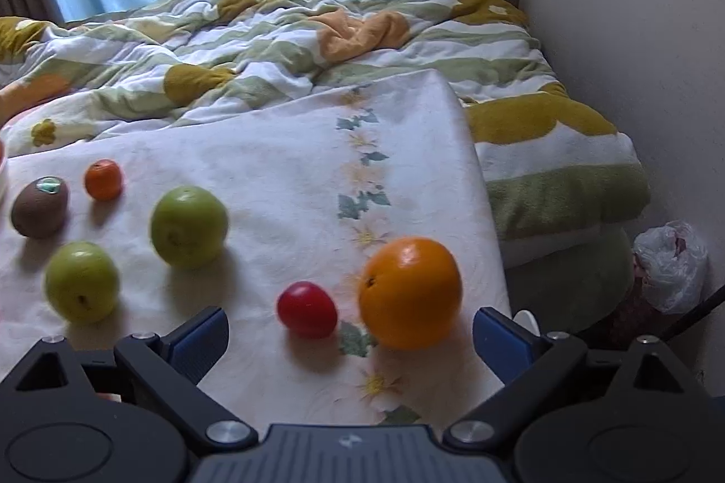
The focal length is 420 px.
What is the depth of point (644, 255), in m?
0.540
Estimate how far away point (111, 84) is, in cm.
80.0
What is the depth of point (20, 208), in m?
0.261
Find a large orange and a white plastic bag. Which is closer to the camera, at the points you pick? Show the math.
Large orange: at (409, 287), depth: about 18.5 cm
White plastic bag: at (672, 256), depth: about 51.0 cm
Depths: 18.5 < 51.0
Closer to the camera: large orange
